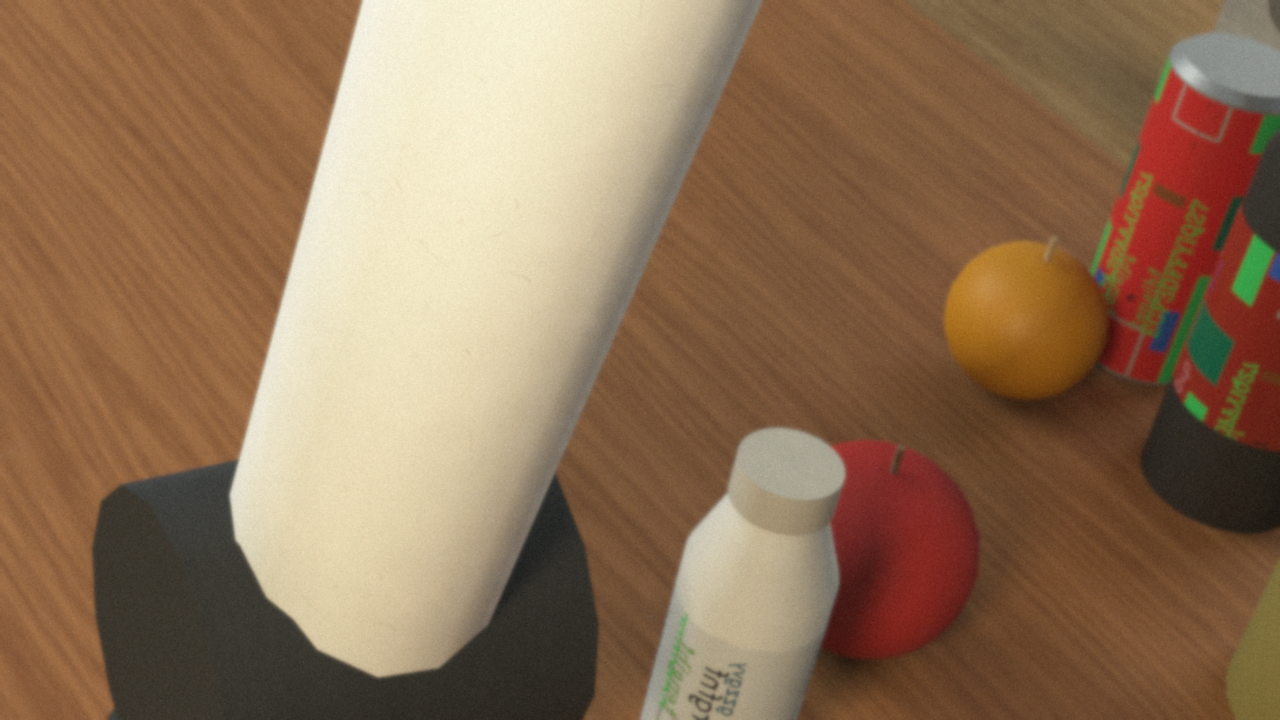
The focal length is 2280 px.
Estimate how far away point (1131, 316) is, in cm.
88.2
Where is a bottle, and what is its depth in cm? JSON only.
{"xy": [753, 588], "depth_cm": 62.4}
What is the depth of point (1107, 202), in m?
1.010
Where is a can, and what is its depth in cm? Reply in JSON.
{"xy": [1182, 198], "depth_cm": 84.8}
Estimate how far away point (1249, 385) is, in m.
0.801
